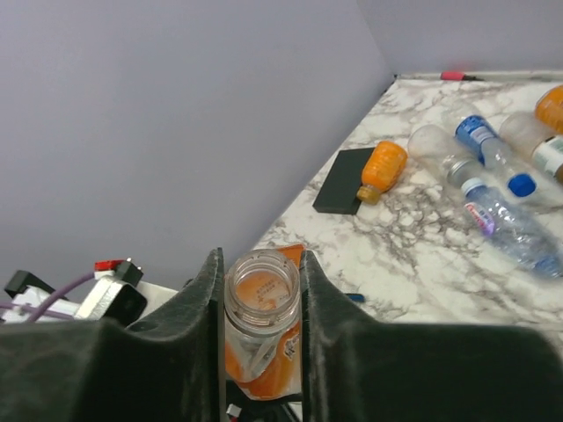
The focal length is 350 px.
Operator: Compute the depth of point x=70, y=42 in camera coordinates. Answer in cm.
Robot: 55.3 centimeters
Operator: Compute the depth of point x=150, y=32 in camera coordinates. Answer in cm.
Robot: 60.9 centimeters
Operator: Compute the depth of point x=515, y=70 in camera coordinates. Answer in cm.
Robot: 66.2 centimeters
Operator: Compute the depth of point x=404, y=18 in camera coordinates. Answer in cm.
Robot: 75.0 centimeters
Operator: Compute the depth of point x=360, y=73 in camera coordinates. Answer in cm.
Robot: 87.3 centimeters
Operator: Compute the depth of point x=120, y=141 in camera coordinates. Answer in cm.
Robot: 64.0 centimeters
